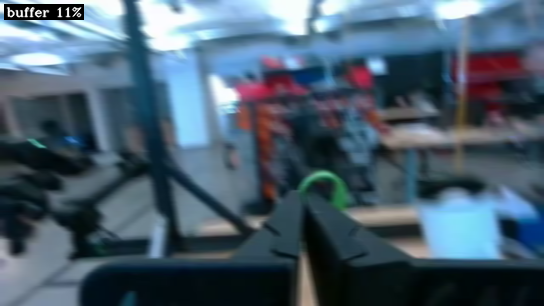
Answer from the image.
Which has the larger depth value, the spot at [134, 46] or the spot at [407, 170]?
the spot at [407, 170]

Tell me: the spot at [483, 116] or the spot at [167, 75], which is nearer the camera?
the spot at [483, 116]

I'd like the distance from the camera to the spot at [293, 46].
14.9 feet

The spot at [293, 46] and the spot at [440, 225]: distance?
15.0 feet

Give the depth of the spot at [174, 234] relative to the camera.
2.2 feet

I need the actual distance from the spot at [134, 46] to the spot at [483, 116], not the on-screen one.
8.7 feet

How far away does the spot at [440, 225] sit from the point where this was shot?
1.3 feet

